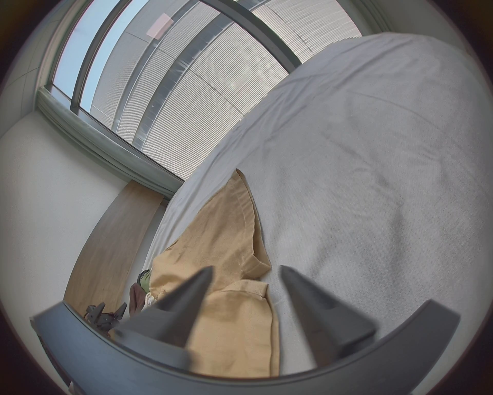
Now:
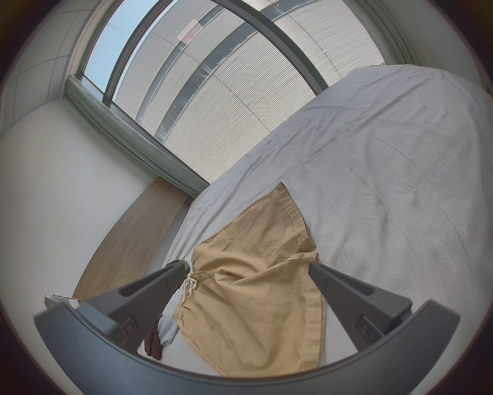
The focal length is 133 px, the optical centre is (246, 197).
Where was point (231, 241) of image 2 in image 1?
[184, 249]
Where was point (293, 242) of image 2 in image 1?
[236, 261]
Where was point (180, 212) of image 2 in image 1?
[156, 215]
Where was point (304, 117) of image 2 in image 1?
[274, 95]
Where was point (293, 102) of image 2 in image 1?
[264, 84]
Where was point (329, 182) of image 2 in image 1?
[296, 160]
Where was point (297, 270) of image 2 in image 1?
[240, 306]
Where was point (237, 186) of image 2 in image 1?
[202, 181]
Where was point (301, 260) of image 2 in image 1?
[245, 292]
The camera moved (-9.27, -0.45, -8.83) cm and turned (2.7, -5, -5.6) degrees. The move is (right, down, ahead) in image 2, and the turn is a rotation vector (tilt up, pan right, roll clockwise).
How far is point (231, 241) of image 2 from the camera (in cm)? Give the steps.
Same point in image 1: (184, 249)
Lens distortion: too large to triangulate
Depth by eye ~ 38.7 cm
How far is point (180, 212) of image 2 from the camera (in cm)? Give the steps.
Same point in image 1: (156, 215)
Lens distortion: too large to triangulate
Depth by eye ~ 126.3 cm
